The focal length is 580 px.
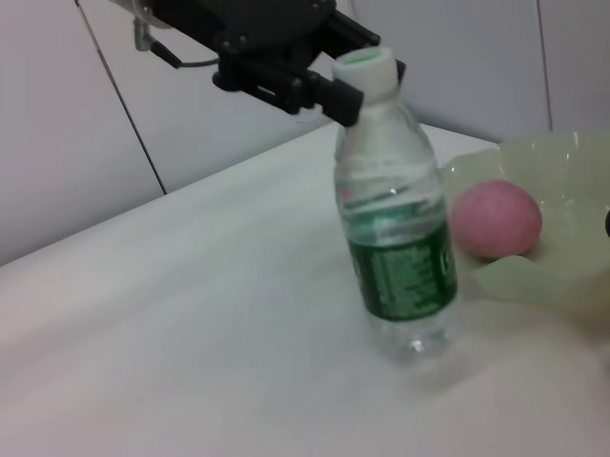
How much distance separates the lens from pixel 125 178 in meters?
0.816

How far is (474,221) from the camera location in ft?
1.426

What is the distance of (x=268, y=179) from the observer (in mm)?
764

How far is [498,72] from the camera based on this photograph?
0.601m

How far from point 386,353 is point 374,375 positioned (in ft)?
0.071

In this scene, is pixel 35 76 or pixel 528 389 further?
pixel 35 76

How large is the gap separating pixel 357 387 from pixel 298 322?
0.097 meters

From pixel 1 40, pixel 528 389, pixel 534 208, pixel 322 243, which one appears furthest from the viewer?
pixel 1 40

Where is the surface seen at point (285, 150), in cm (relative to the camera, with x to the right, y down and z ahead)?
(-3.8, -11.6, 84.3)

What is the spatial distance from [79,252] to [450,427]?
1.803ft

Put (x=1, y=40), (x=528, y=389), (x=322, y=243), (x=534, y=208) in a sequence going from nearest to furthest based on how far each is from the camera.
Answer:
(x=528, y=389) → (x=534, y=208) → (x=322, y=243) → (x=1, y=40)

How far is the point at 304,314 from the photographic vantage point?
47.6cm

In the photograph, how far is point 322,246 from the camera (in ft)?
1.856

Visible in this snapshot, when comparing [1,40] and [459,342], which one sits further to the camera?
[1,40]

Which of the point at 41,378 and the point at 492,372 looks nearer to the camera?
the point at 492,372

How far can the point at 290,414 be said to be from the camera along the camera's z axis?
0.383 metres

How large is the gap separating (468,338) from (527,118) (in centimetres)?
29.3

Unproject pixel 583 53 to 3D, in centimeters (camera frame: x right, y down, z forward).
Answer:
(22.7, -14.7, 48.7)

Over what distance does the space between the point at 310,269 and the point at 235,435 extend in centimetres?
18.9

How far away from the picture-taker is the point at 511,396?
0.344 m

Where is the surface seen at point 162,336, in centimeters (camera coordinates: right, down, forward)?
(-13.1, 9.4, 50.9)

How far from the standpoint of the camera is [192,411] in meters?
0.414

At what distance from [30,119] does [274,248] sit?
1.270ft
